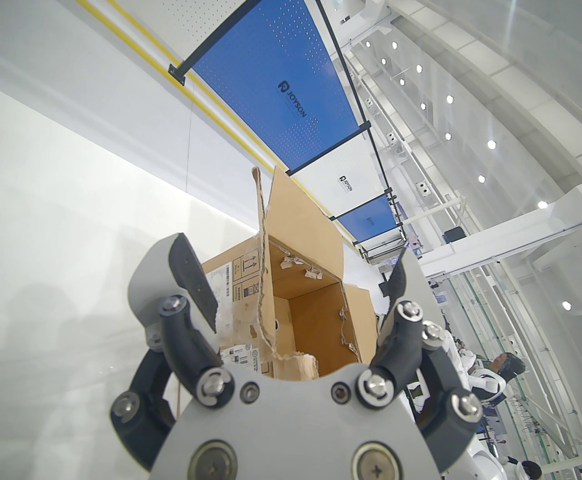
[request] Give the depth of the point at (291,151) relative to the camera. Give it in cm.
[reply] 241.3 cm
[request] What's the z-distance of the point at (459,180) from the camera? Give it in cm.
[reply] 588.2 cm
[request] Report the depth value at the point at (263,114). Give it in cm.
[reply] 198.9 cm
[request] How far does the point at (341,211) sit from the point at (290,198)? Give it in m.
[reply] 3.424 m
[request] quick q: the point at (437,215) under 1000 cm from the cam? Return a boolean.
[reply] true
